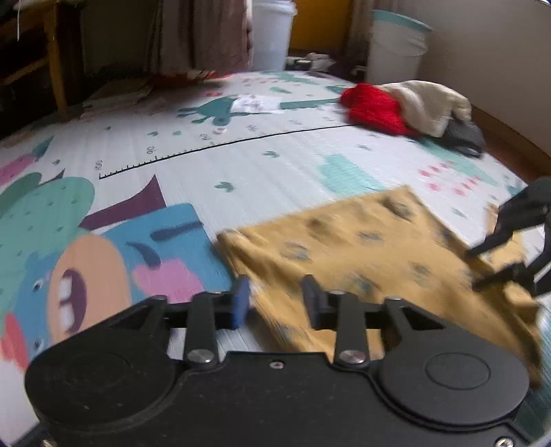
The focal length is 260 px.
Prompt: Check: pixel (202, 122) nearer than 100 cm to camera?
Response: yes

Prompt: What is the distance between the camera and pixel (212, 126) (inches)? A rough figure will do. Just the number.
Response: 19

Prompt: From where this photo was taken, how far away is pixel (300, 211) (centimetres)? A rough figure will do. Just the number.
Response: 30

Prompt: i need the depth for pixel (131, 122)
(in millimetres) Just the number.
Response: 486

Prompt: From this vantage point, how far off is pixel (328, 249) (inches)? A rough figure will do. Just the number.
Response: 10

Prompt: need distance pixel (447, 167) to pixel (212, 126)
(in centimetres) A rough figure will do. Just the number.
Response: 50

